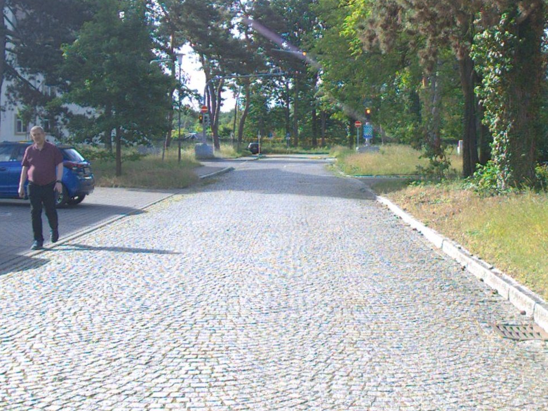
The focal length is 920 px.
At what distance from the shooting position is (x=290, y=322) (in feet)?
26.2

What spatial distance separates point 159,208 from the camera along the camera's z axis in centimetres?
2264

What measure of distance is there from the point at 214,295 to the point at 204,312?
93cm

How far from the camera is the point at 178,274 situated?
421 inches

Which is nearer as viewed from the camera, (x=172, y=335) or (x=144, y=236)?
(x=172, y=335)

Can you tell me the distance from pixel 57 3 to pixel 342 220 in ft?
90.3

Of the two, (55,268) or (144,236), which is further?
(144,236)

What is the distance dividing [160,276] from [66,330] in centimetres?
277

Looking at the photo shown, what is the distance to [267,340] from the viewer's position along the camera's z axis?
729cm

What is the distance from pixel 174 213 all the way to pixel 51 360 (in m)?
13.5

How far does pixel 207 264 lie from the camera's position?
1164 centimetres

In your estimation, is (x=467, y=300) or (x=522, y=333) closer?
(x=522, y=333)

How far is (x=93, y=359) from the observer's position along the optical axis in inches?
263

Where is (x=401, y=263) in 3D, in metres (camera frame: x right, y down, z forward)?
(1.64, 0.71, 11.86)

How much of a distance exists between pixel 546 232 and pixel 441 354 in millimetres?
5651

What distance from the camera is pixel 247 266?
37.2ft

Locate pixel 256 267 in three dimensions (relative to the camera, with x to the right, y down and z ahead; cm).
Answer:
(-20, 71, 1132)

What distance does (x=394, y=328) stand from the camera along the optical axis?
306 inches

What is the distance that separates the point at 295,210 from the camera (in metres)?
20.6

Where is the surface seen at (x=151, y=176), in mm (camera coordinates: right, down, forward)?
(-4704, -1078, 35660)

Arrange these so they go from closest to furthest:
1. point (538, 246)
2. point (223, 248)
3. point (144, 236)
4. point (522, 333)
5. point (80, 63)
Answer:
1. point (522, 333)
2. point (538, 246)
3. point (223, 248)
4. point (144, 236)
5. point (80, 63)

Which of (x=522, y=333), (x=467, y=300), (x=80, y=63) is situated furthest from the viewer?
(x=80, y=63)

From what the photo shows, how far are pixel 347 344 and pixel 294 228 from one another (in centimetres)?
918
